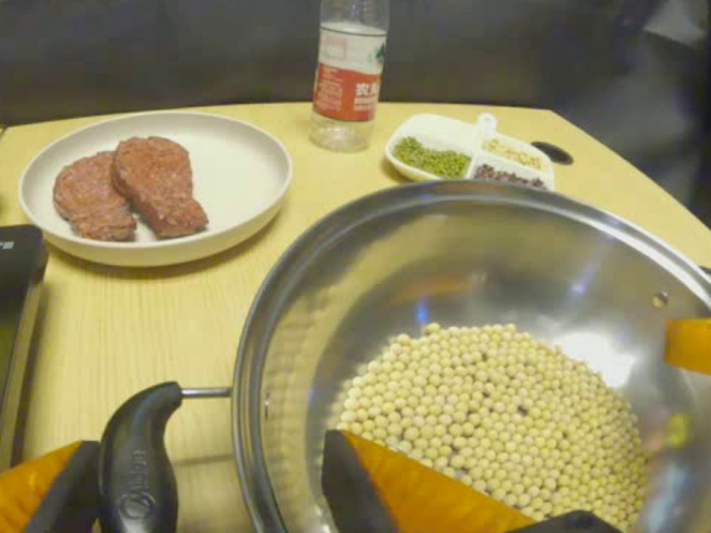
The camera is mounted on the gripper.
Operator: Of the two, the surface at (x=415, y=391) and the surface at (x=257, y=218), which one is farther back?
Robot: The surface at (x=257, y=218).
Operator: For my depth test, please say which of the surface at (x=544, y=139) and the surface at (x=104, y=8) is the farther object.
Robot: The surface at (x=544, y=139).
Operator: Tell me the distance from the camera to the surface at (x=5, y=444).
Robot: 13 cm.
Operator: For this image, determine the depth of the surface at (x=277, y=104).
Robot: 51 cm.
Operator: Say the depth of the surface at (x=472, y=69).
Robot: 57 cm.
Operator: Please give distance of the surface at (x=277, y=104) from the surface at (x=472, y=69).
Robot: 27 cm.
